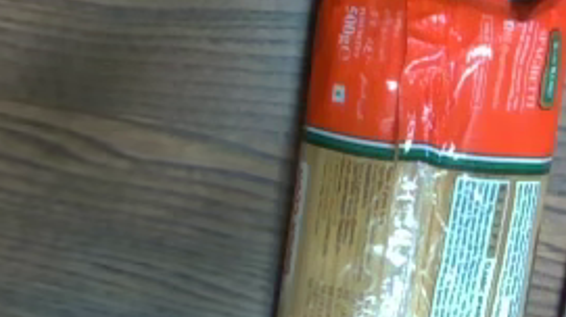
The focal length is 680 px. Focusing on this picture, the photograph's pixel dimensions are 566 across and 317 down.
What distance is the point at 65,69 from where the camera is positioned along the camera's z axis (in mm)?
241

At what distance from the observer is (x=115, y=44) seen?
0.240 m

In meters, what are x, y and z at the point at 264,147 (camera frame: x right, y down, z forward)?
(-0.007, -0.005, 0.248)

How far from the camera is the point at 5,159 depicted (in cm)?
24.7

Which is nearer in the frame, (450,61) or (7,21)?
(450,61)

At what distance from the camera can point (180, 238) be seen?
0.254 m

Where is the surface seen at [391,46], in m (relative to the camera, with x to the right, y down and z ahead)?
(0.033, -0.035, 0.211)

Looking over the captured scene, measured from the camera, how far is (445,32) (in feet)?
0.682

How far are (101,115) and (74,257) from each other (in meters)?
0.055

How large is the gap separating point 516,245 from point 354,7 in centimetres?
9.3

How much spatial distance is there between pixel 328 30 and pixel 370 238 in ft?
0.225

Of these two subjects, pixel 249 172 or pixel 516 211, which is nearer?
pixel 516 211

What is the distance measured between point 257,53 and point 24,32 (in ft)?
0.279

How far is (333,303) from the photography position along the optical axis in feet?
0.751

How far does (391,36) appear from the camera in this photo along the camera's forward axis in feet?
0.691

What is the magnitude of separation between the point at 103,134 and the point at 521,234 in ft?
0.484

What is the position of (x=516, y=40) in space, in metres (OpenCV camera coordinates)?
(0.071, -0.036, 0.208)

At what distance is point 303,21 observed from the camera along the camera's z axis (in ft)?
0.788

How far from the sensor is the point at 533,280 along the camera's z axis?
10.34 inches

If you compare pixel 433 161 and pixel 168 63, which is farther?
pixel 168 63

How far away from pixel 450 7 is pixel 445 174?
0.169 ft
